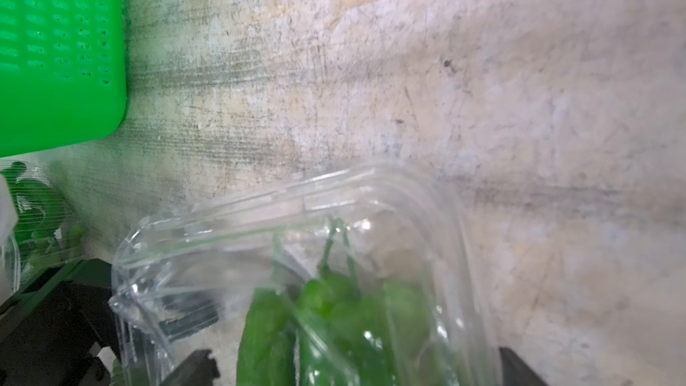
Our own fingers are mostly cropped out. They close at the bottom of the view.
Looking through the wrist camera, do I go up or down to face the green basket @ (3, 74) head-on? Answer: up
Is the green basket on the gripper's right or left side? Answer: left
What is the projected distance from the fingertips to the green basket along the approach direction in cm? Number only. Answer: 11.4
